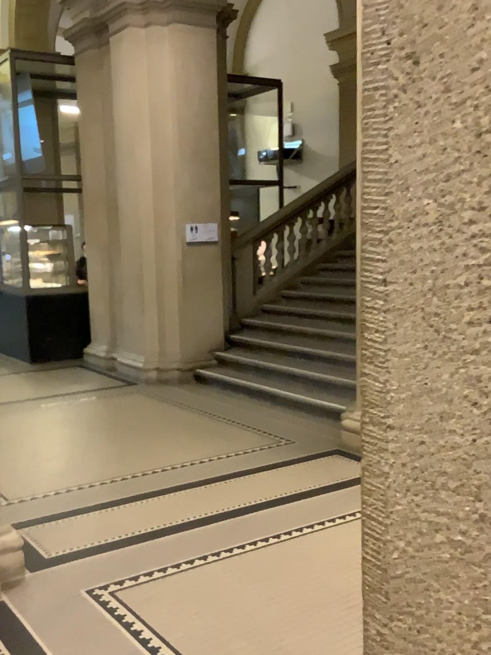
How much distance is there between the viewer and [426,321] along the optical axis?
14.6 inches

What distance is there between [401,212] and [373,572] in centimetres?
19

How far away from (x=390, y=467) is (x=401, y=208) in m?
0.13

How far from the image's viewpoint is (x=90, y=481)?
4.94 metres

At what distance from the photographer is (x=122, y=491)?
4.78 metres

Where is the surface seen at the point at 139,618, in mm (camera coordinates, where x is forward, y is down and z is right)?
(3233, 1256, -455)

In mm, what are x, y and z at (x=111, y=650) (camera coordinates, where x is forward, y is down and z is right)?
(2979, 1286, -533)

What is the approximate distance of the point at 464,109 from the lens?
0.34m

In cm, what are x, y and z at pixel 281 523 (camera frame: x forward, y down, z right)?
(429, 111, 20)

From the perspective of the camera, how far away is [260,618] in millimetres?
3226

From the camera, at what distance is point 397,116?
0.37 m

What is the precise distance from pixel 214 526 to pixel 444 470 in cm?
404

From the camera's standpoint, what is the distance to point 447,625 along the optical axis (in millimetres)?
377

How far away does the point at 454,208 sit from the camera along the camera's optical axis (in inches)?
13.8

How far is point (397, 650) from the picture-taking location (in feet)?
1.33
